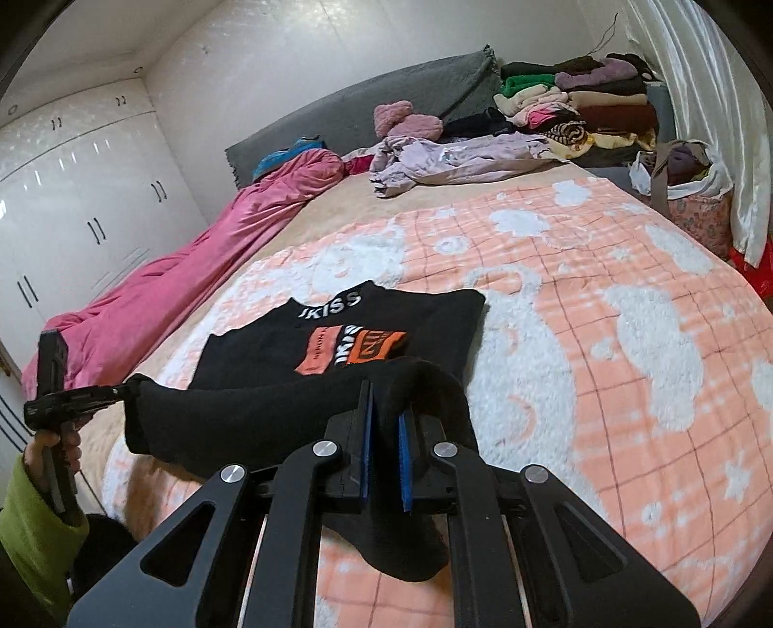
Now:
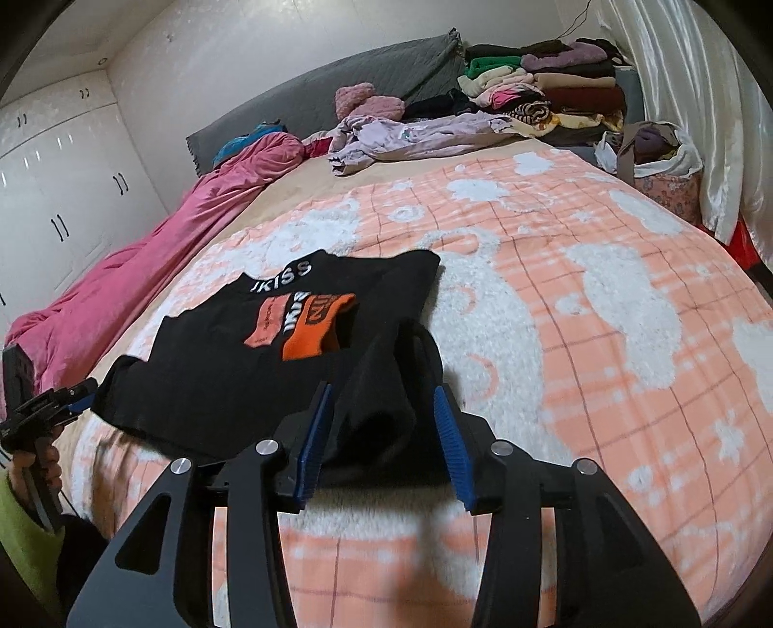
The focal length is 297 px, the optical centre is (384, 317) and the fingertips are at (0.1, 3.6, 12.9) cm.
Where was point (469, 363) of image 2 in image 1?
[510, 404]
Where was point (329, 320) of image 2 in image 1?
[382, 356]
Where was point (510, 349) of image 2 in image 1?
[548, 393]
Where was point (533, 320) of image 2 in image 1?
[569, 364]
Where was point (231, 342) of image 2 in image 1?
[281, 367]
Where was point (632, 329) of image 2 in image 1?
[658, 373]
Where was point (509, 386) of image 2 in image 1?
[545, 427]
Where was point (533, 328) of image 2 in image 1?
[569, 372]
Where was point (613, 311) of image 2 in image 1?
[642, 355]
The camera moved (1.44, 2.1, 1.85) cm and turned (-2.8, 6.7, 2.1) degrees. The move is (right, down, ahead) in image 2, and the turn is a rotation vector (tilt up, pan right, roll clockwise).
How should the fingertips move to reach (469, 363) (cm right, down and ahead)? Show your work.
Same point in image 1: (510, 404)
Lens distortion: too large to triangulate
Depth by eye ≈ 19.8 cm
Right of the camera ≈ 5.9 cm
Down from the camera ≈ 3.2 cm
From the fingertips = (right, down, depth) - fingertips = (5.9, 3.2, 19.8) - (0.1, 3.6, 12.9) = (5.8, -0.4, 6.9) cm
Would closing now pinch that exact spot? no
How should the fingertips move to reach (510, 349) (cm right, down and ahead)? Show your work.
Same point in image 1: (548, 393)
Lens distortion: too large to triangulate
Depth by eye ≈ 19.4 cm
Right of the camera ≈ 8.9 cm
Down from the camera ≈ 2.3 cm
From the fingertips = (right, down, depth) - fingertips = (8.9, 2.3, 19.4) - (0.1, 3.6, 12.9) = (8.8, -1.3, 6.5) cm
Would closing now pinch that exact spot? no
